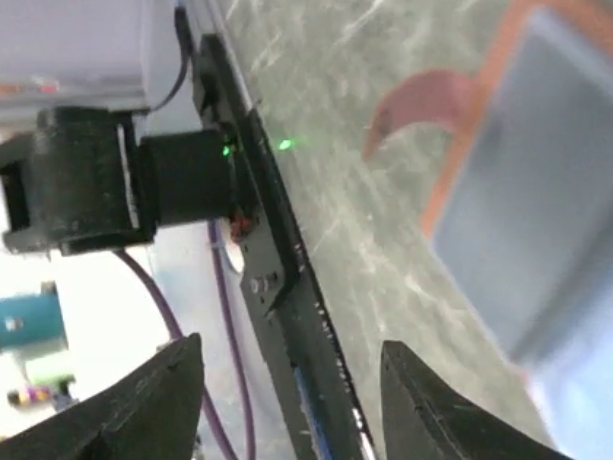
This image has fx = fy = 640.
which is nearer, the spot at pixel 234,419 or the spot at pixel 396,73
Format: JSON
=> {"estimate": "spot at pixel 396,73"}
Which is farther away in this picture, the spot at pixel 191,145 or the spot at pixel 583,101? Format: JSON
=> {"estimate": "spot at pixel 191,145"}
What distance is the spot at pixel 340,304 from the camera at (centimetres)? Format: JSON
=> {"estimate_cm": 33.8}
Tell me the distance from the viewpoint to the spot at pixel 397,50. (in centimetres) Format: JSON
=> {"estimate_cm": 25.0}
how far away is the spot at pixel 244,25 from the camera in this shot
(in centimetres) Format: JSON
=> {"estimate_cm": 40.7}
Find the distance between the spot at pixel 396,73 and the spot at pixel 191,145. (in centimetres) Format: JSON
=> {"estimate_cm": 18.8}
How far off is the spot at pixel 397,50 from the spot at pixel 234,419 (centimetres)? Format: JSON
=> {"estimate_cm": 43.5}
